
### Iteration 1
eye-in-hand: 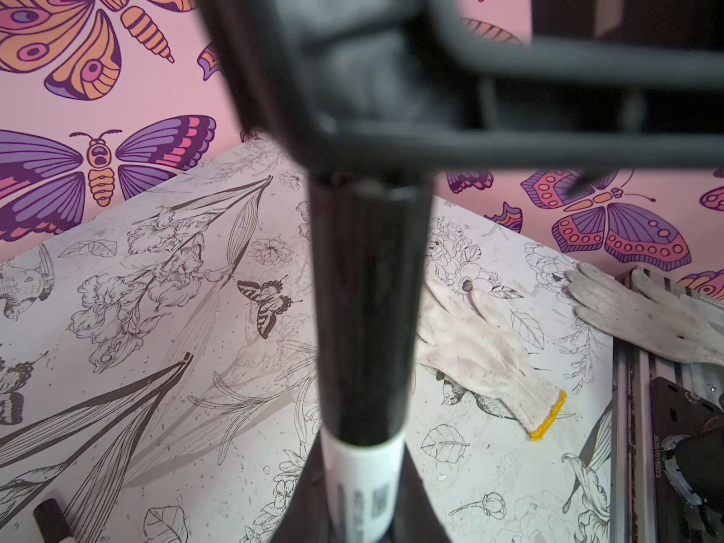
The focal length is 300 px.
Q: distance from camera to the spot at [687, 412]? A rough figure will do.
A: approx. 0.35 m
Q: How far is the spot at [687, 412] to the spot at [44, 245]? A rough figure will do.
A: approx. 0.81 m
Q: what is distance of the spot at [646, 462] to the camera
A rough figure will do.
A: approx. 0.32 m
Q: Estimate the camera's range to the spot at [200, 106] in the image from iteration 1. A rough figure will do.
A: approx. 0.52 m

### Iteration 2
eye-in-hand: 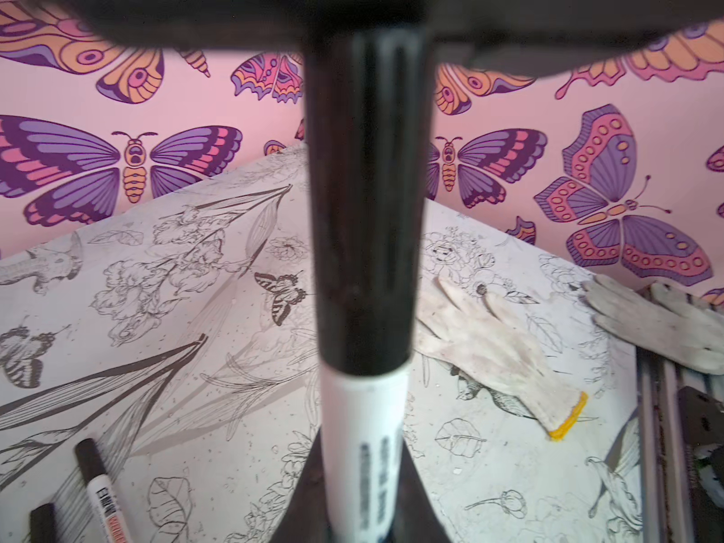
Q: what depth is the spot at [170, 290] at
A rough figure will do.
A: approx. 0.38 m
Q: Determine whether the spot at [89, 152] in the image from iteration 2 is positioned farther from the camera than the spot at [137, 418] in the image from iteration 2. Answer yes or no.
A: yes
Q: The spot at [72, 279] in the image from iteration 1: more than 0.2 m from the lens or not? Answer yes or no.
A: yes

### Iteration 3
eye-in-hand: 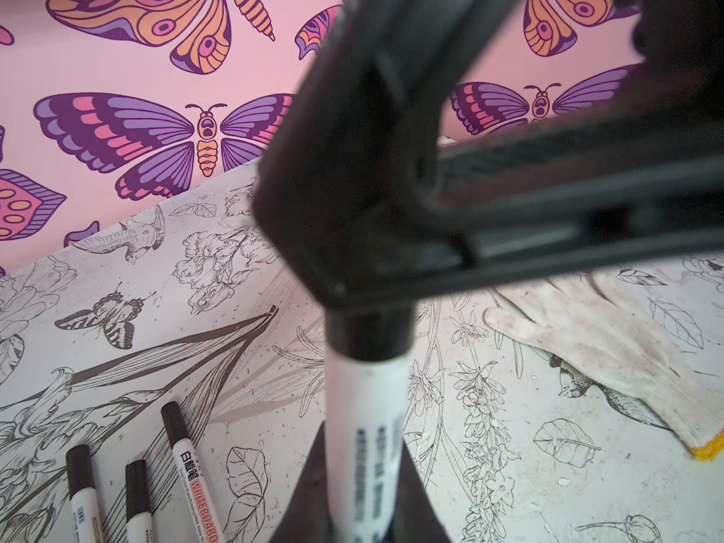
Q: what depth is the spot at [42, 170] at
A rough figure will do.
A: approx. 0.35 m
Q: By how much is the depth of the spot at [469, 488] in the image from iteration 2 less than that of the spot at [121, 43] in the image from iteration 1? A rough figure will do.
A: 0.12 m
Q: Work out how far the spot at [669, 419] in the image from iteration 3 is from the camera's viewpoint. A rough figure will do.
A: approx. 0.25 m
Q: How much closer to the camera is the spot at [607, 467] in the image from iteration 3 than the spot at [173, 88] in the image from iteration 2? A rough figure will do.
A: 0.23 m
